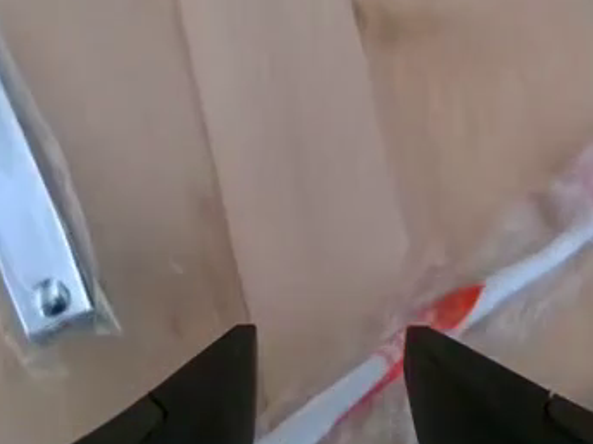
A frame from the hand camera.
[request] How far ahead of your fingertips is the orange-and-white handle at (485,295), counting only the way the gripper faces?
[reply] 4.2 centimeters
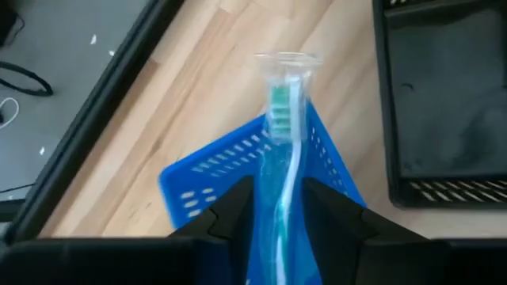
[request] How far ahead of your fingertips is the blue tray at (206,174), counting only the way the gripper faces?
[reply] 8.8 centimeters
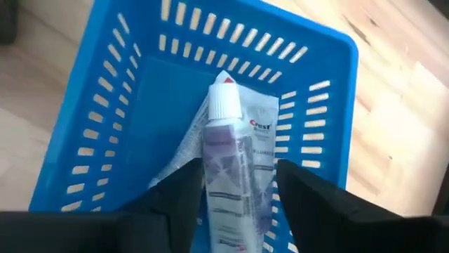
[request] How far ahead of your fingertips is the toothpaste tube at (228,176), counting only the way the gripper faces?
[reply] 0.9 centimeters
